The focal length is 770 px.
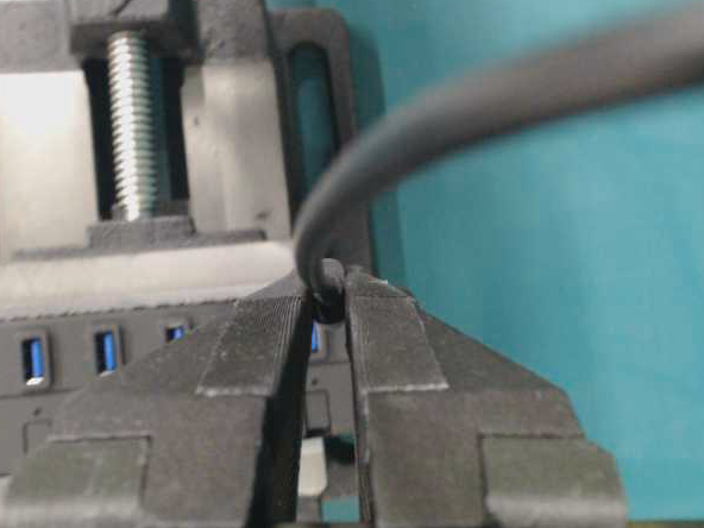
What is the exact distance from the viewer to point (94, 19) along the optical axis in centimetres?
24.9

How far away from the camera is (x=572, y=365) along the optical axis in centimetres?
31.1

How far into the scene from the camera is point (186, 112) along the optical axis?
27.3cm

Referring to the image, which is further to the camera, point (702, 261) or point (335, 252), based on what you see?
point (702, 261)

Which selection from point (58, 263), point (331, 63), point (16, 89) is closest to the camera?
point (58, 263)

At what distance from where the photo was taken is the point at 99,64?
0.275 metres

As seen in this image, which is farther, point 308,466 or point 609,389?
point 609,389

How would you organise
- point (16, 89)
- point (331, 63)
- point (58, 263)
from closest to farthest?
point (58, 263) → point (16, 89) → point (331, 63)

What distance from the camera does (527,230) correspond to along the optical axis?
12.38 inches

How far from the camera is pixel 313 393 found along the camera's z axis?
0.793 feet

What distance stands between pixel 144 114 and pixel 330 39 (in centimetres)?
8.5

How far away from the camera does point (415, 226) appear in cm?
30.8

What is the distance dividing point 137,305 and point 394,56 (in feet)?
0.487

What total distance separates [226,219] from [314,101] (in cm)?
7.0

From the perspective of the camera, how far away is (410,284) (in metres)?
0.306

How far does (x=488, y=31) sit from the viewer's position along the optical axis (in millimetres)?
320

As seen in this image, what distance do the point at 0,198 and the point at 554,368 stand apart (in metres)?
0.216

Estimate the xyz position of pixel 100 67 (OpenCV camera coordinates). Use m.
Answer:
(-0.090, -0.070, 0.276)

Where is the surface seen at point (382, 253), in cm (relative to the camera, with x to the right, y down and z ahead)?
(1.2, -0.4, 30.6)

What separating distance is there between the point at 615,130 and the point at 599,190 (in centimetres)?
2.7

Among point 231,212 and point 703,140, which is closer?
point 231,212

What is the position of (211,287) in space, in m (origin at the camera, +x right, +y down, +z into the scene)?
(-0.044, 0.007, 0.242)

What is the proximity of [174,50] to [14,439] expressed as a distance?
0.463 feet
